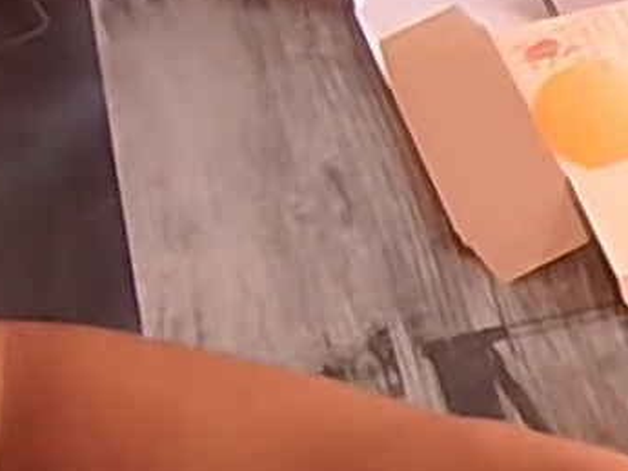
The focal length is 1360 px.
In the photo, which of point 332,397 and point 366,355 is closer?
point 332,397

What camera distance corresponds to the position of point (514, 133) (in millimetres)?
550

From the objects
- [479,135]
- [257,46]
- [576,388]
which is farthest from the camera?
[257,46]

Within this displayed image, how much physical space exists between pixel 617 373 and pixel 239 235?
6.37 inches

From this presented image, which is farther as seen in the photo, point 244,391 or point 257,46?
point 257,46

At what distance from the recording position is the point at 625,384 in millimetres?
506

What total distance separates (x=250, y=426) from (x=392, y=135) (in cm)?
19.0

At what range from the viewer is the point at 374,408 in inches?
16.76

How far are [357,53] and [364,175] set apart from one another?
0.069 metres

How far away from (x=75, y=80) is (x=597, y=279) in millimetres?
1191

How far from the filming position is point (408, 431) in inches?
16.45

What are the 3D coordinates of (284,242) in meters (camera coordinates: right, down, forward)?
(-0.012, 0.003, 0.553)

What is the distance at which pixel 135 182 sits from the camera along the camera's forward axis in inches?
22.42

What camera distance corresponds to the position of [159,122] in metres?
0.590

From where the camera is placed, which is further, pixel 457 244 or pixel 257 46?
pixel 257 46

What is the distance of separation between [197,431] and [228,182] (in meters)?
0.164

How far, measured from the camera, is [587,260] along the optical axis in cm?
52.7

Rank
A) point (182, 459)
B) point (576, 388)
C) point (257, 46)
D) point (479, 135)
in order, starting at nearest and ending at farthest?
point (182, 459), point (576, 388), point (479, 135), point (257, 46)

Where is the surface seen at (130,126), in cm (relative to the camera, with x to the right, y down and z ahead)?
(-7.8, -4.7, 58.9)

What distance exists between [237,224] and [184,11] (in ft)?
0.416

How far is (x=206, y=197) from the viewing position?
0.563 metres

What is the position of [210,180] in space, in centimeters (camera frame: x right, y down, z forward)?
(-4.3, -2.3, 56.8)

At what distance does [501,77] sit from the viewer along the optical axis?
0.567m
